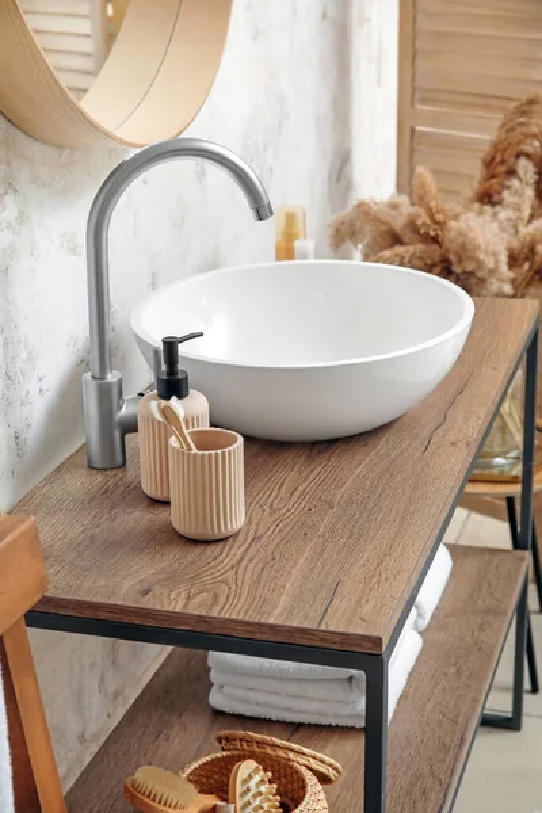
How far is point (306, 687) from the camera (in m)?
2.435
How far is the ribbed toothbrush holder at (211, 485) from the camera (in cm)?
200.7
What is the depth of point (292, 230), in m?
2.879
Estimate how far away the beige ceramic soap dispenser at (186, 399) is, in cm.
209.2
